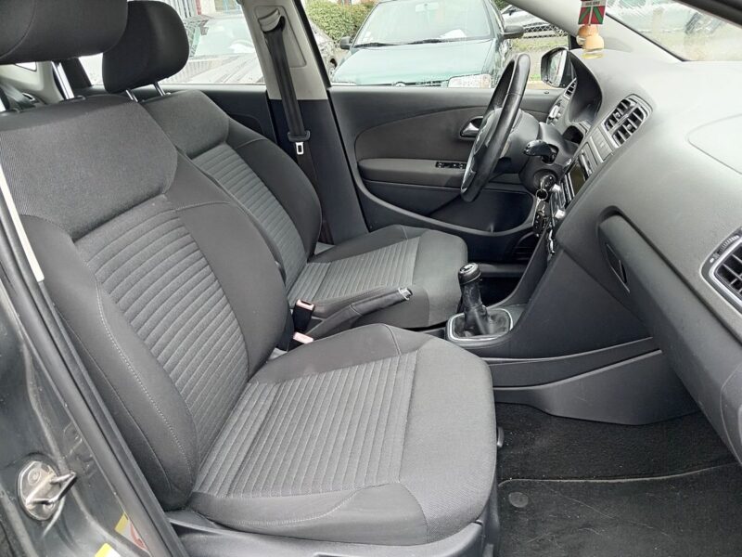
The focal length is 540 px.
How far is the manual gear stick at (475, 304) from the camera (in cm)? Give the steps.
Opposite edges: (463, 265), (481, 335)
Physical size ≈ 15.7 cm
Apparent size = sqrt((481 - 463)^2 + (335 - 265)^2) = 72 px
Distance from the camera = focal length * physical size / apparent size = 540 * 15.7 / 72 = 117.8 cm
